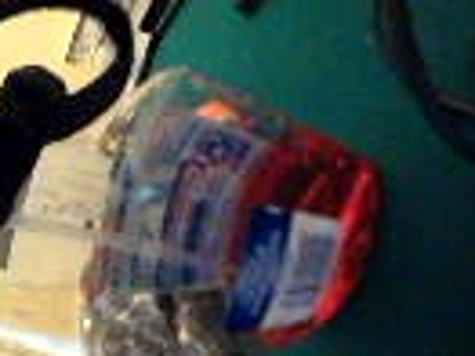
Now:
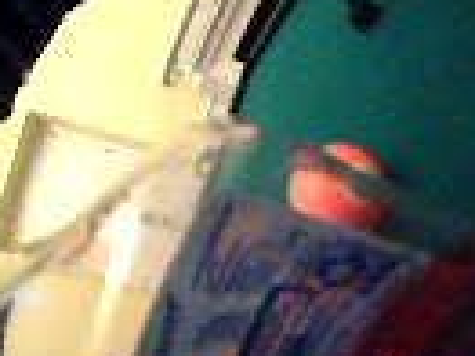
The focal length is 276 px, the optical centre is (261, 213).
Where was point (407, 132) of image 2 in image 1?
[263, 92]
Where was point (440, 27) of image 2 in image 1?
[292, 18]
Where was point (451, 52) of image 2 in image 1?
[294, 37]
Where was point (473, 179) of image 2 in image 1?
[294, 117]
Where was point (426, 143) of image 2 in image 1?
[272, 98]
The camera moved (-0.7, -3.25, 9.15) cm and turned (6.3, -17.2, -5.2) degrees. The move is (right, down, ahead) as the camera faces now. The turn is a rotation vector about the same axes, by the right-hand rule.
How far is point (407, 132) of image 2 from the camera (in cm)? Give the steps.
Same point in image 1: (263, 92)
Lens distortion: too large to triangulate
Estimated depth ≈ 16.4 cm
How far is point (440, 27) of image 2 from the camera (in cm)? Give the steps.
Same point in image 1: (292, 18)
Lens distortion: too large to triangulate
Estimated depth ≈ 14.8 cm
